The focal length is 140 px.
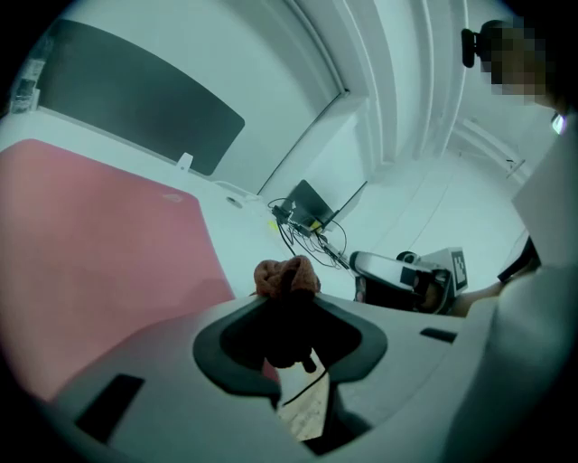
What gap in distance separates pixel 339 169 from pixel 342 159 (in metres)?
0.08

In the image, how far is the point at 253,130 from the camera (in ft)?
2.10

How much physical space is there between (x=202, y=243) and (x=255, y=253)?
11.8cm

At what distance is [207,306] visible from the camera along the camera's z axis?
0.425 feet

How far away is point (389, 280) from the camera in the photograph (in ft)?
0.42

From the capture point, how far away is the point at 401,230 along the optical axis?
4.207ft

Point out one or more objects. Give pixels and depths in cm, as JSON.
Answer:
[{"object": "cloth", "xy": [287, 278], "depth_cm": 10.4}]

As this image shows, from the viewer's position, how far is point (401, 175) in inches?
52.27

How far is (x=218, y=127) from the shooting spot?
13.66 inches

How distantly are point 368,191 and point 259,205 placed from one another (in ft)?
4.97

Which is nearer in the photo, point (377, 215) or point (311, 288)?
point (311, 288)

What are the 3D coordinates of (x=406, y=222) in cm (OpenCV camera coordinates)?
(133.8, -9.8, 126.1)

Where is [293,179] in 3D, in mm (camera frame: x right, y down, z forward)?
(33, -319, 818)

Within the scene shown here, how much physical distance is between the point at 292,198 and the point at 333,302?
745mm

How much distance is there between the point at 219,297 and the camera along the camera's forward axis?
0.491 ft

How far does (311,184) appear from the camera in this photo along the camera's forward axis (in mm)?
888

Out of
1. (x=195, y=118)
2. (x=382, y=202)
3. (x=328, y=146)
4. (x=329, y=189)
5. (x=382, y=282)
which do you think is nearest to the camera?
(x=382, y=282)

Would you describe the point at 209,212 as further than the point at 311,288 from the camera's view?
Yes
